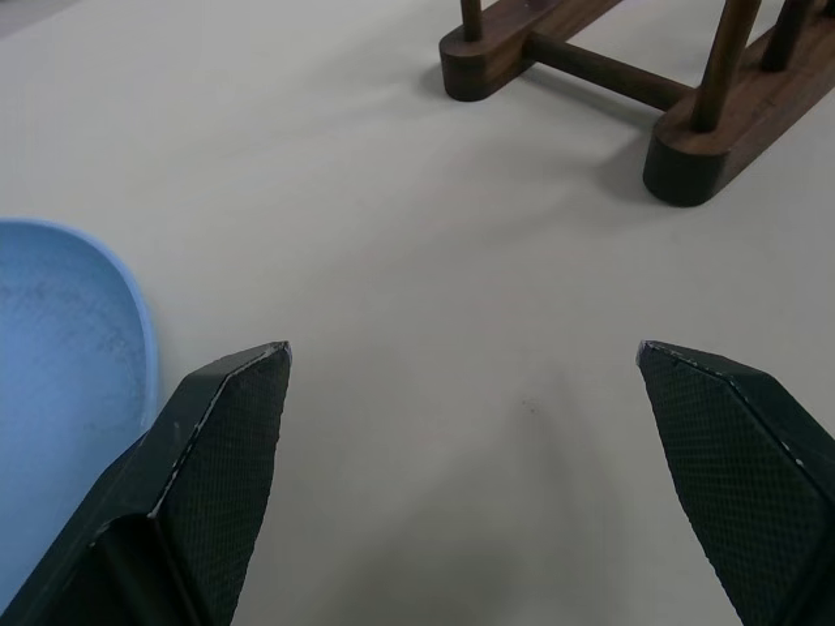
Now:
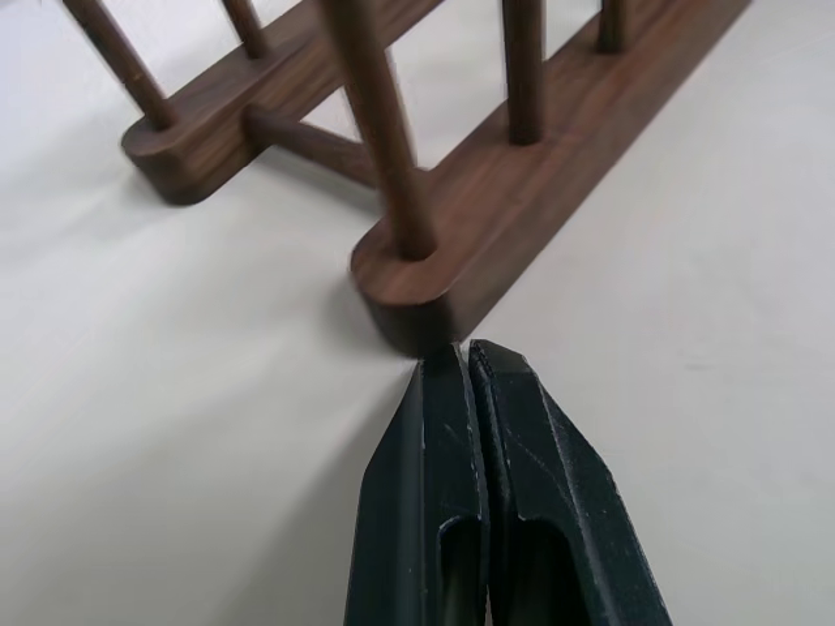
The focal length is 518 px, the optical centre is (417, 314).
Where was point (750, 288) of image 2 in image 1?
out of view
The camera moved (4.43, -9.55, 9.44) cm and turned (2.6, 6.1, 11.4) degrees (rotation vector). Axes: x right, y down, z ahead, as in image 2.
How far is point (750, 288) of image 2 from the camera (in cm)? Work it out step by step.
Match in image 1: out of view, so can't triangulate
Depth by eye ~ 10.3 cm
